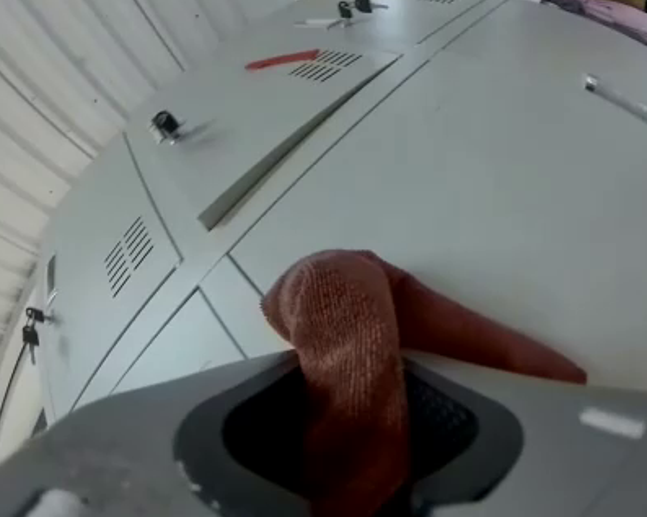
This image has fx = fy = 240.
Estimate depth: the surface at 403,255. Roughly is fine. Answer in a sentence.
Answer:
The distance between the lens and the surface at 403,255 is 13 cm.
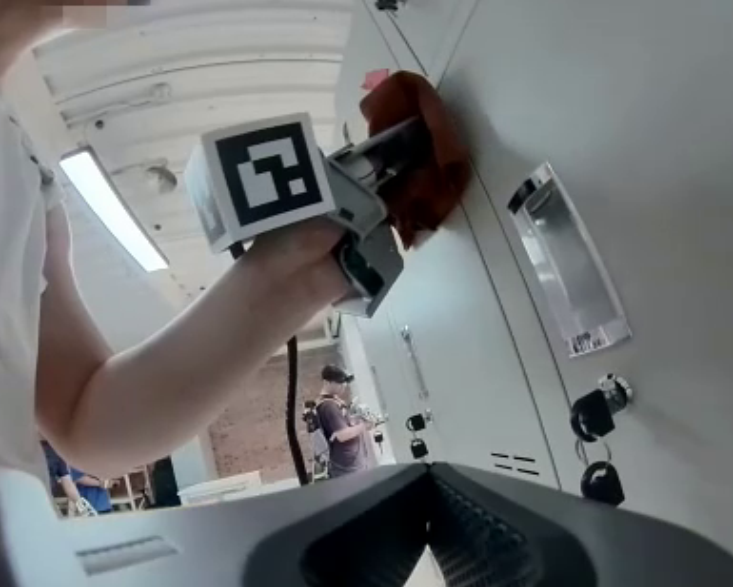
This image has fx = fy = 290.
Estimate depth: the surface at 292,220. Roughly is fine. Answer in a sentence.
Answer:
The distance between the lens and the surface at 292,220 is 18 cm.
